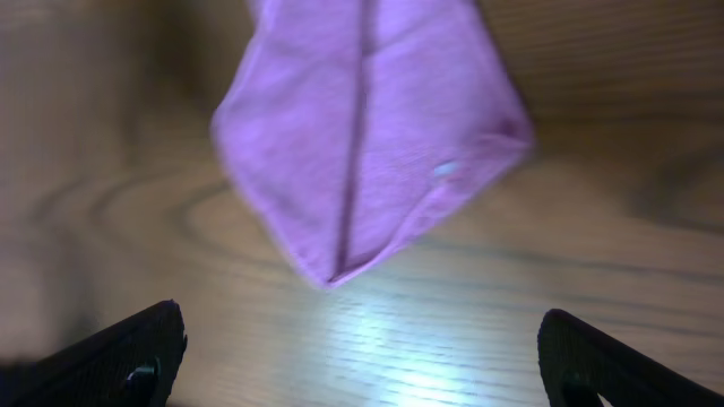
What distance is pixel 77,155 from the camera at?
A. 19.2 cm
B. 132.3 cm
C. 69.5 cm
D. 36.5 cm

D

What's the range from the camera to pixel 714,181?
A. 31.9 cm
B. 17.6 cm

B

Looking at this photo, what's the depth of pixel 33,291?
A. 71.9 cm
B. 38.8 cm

B

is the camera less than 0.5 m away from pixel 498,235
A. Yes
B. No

A

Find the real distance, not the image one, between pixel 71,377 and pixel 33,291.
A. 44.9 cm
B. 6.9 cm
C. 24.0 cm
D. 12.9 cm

A

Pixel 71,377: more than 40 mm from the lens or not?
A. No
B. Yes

B

